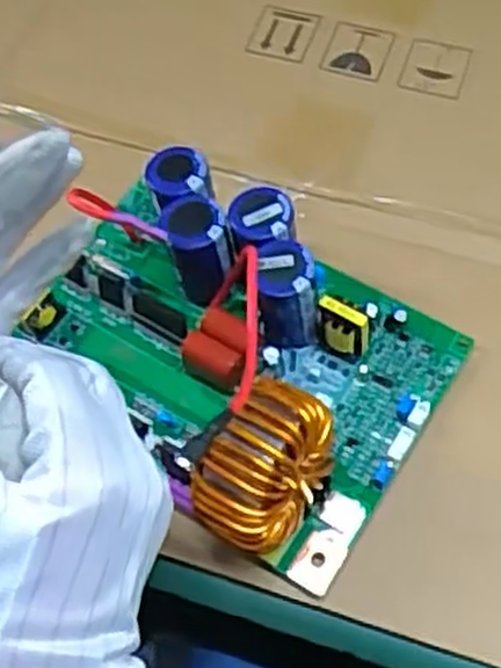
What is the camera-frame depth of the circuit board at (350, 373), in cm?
39.7
